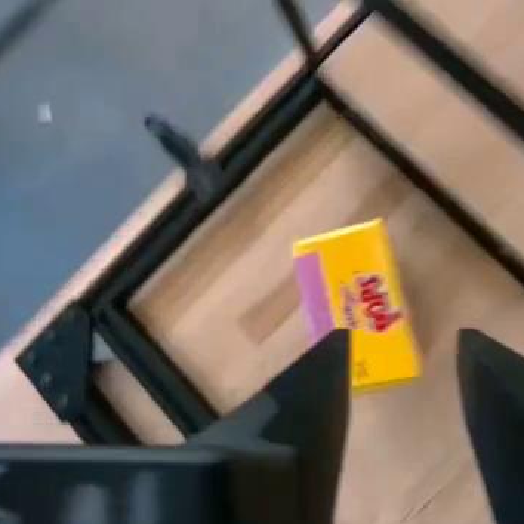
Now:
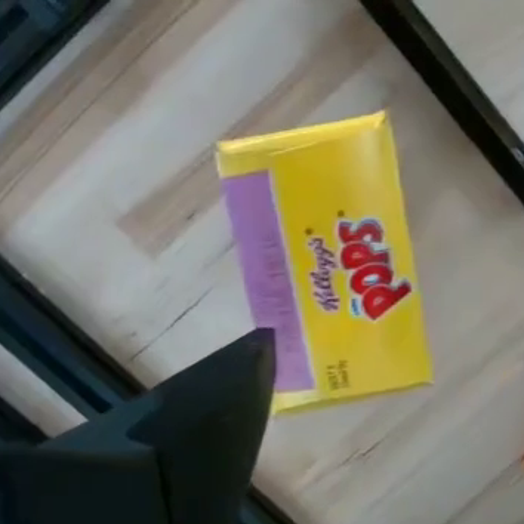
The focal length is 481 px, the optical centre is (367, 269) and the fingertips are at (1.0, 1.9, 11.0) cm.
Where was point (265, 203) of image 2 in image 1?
[319, 271]
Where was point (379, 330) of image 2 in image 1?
[383, 340]
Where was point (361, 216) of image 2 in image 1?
[370, 273]
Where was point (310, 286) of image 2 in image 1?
[341, 314]
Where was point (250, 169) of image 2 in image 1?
[308, 251]
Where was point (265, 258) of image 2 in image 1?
[317, 300]
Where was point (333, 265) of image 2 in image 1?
[355, 301]
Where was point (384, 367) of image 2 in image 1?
[388, 365]
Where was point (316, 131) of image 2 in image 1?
[345, 232]
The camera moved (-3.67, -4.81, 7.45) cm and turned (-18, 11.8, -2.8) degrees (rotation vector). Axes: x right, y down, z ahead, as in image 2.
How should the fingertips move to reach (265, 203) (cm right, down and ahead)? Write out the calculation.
Same point in image 1: (319, 271)
Lens distortion: small
Without the rotation = (319, 271) rotated by (18, -11.8, 2.8) degrees = (213, 106)
Shift in y = 106 - 203 = -97 px
Pixels from centre = 106 - 269 = -163 px
Depth = (focal length · move down - pixels from centre · move ahead) / shift = (481 · (-4.81) - (-163) · 7.45) / (-97) = (-2313.61 - (-1214.35)) / (-97) = -1099.26 / (-97) = 11.3 cm
Right of the camera = (x - centre x) · depth / focal length = (265 - 367) · 11.3 / 481 = -2.4 cm
Down from the camera = (y - centre y) · depth / focal length = (203 - 269) · 11.3 / 481 = -1.6 cm
From the fingertips = (right, down, depth) - fingertips = (-2.4, -1.6, 11.3) - (1.0, 1.9, 11.0) = (-3.4, -3.5, 0.3) cm
Would the fingertips close on that exact spot? no
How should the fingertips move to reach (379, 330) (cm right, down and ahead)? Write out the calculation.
Same point in image 1: (383, 340)
Lens distortion: small
Without the rotation = (383, 340) rotated by (18, -11.8, 2.8) degrees = (282, 185)
Shift in y = 185 - 330 = -145 px
Pixels from centre = 185 - 269 = -84 px
Depth = (focal length · move down - pixels from centre · move ahead) / shift = (481 · (-4.81) - (-84) · 7.45) / (-145) = (-2313.61 - (-625.8)) / (-145) = -1687.81 / (-145) = 11.6 cm
Right of the camera = (x - centre x) · depth / focal length = (379 - 367) · 11.6 / 481 = 0.3 cm
Down from the camera = (y - centre y) · depth / focal length = (330 - 269) · 11.6 / 481 = 1.5 cm
From the fingertips = (right, down, depth) - fingertips = (0.3, 1.5, 11.6) - (1.0, 1.9, 11.0) = (-0.7, -0.4, 0.6) cm
Would the fingertips close on that exact spot? maybe
